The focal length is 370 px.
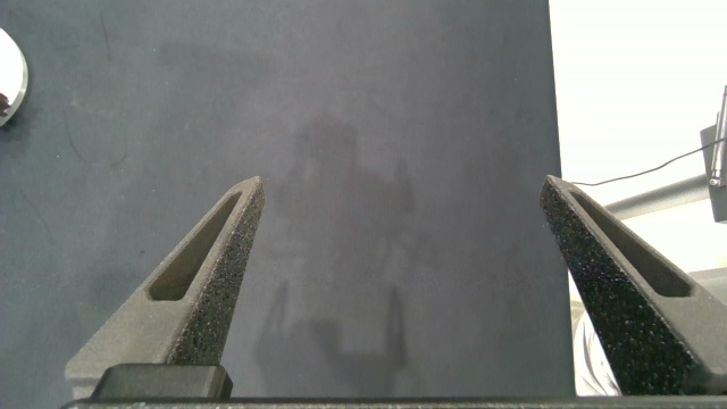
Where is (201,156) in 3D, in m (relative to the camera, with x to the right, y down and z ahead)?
(-0.153, -0.045, 0.337)

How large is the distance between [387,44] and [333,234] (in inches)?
8.60

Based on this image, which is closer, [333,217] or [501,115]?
[333,217]

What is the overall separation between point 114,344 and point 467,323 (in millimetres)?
331

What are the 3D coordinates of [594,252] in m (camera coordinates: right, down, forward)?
(0.057, 0.012, 0.093)

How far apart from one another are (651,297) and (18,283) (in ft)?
1.30

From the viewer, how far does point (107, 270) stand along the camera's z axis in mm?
302

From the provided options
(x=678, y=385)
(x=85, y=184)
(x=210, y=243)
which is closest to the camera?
(x=678, y=385)

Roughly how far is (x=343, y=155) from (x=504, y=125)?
0.612ft

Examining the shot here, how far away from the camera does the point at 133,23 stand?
0.35m

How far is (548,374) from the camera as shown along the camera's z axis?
0.36 metres

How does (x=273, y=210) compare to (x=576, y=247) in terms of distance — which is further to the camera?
(x=273, y=210)

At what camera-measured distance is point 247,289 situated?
32.0 centimetres

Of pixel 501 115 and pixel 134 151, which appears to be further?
pixel 501 115

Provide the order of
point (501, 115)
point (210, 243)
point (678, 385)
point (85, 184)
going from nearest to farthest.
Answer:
1. point (678, 385)
2. point (210, 243)
3. point (85, 184)
4. point (501, 115)

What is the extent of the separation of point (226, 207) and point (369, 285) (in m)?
0.25

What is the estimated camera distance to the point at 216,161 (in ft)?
1.11

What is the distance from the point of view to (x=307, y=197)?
0.35 metres

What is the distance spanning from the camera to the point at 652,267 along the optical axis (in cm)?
8.4

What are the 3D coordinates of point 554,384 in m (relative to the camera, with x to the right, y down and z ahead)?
(0.181, 0.175, 0.356)

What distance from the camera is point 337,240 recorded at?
1.136ft

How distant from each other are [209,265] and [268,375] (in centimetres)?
26.4

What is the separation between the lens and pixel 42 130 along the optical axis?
0.32 m
